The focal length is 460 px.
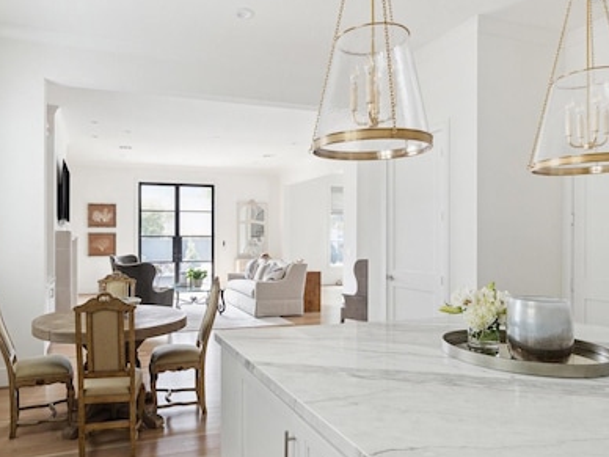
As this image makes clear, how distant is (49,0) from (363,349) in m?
3.33

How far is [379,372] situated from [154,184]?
9.86 meters

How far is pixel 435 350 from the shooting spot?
1.74 metres

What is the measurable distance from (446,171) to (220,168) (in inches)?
294

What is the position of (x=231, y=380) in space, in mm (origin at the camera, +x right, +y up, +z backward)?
(-288, -591, -1752)

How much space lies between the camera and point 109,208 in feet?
32.6

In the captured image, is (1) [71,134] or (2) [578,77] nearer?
(2) [578,77]

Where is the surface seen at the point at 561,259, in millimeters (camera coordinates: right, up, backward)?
(2139, -279, -4341)

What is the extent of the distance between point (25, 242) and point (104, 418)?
1.64 m

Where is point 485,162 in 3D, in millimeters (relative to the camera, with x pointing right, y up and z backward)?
(1408, 517, -4007)

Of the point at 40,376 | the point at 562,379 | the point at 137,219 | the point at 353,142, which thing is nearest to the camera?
the point at 562,379

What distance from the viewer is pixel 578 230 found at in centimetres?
424

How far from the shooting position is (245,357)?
1.57 m

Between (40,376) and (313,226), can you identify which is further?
(313,226)

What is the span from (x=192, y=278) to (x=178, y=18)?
19.9ft

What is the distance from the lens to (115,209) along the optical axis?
10011 millimetres

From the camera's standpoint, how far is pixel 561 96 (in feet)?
6.77

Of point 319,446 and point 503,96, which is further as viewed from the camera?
point 503,96

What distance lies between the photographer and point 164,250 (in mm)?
10499

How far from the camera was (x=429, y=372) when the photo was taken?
4.80 ft

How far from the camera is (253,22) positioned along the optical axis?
3.86m

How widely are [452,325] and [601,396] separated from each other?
0.95 m

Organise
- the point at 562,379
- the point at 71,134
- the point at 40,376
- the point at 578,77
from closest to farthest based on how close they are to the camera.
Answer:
the point at 562,379, the point at 578,77, the point at 40,376, the point at 71,134
